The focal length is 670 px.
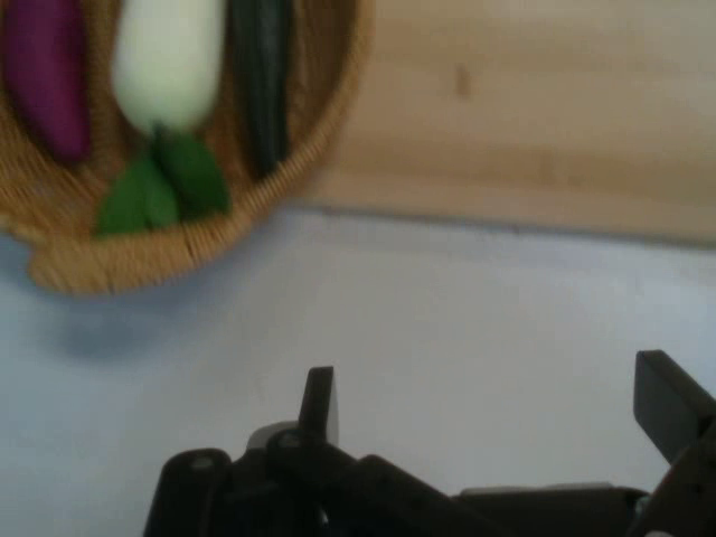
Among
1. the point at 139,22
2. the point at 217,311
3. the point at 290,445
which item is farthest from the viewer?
the point at 217,311

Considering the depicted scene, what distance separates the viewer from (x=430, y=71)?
0.47m

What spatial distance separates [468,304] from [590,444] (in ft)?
0.38

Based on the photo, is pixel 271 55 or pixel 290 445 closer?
pixel 290 445

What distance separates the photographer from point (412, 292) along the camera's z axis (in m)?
0.45

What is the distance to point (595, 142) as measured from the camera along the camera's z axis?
1.506 ft

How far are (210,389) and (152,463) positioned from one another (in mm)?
56

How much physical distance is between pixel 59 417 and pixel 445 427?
0.25 meters

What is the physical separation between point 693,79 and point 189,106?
32.9 cm

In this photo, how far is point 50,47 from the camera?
0.41m

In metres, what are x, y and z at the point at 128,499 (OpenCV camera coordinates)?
(-0.142, 0.143, 0.420)

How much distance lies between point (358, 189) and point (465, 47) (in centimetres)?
12.1

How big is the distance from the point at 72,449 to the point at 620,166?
40.1 cm

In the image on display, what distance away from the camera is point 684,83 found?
457mm

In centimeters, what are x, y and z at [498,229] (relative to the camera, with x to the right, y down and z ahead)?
(9.4, -2.5, 45.7)

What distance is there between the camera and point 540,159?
46.0 centimetres

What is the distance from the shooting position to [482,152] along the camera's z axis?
46.3 cm

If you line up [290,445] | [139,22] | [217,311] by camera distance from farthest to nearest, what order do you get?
[217,311] → [139,22] → [290,445]

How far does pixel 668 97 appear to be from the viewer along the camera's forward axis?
458 mm

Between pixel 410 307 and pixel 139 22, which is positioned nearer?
pixel 139 22

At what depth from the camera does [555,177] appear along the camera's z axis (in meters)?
0.46

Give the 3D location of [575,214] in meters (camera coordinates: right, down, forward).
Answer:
(0.145, -0.036, 0.455)
